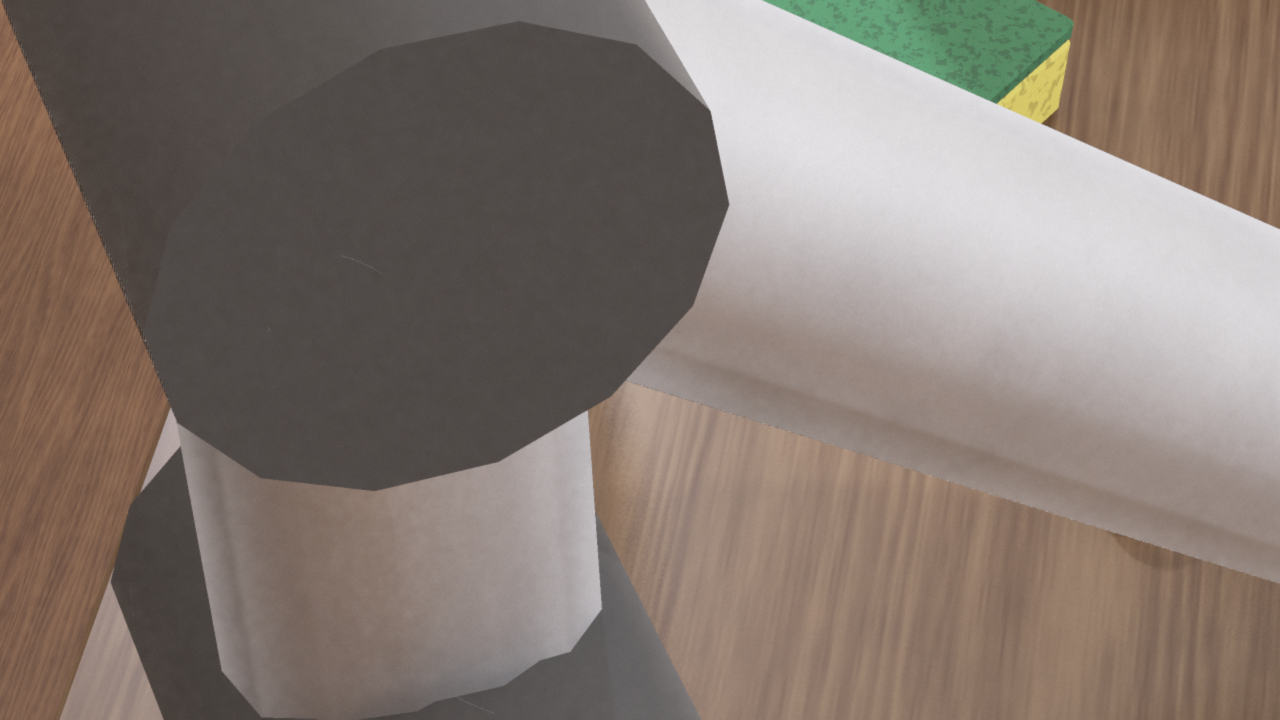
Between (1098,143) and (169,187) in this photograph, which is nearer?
(169,187)

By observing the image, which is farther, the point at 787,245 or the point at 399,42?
the point at 787,245

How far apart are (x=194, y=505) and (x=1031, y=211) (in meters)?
0.157

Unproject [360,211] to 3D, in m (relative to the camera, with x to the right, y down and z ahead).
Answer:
(-0.040, -0.021, 0.571)

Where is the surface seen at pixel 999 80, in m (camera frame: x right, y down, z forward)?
(0.098, -0.076, 1.083)

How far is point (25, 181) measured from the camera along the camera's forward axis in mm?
2012

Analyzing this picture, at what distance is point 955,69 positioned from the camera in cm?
108.5

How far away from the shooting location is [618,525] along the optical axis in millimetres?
999

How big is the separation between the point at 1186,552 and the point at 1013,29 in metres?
0.323

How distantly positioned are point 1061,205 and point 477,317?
0.157m

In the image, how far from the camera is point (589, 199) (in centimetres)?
58.7

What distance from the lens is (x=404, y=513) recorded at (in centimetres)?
64.3

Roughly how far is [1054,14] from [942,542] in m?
0.180

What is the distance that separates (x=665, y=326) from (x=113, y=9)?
0.098 meters

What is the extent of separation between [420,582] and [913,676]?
33.2 cm

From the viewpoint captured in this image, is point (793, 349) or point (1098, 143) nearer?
point (793, 349)

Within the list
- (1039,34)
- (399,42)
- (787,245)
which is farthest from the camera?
(1039,34)

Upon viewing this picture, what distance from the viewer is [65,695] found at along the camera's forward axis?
0.948 metres

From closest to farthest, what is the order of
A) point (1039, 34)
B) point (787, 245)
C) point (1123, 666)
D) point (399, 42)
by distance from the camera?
1. point (399, 42)
2. point (787, 245)
3. point (1123, 666)
4. point (1039, 34)

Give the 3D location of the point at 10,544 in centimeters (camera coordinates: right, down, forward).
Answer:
(-29.1, 8.5, 183.3)

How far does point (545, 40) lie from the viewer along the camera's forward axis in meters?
0.562

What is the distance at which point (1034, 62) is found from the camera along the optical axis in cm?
109.2

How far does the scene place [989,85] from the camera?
1081 mm
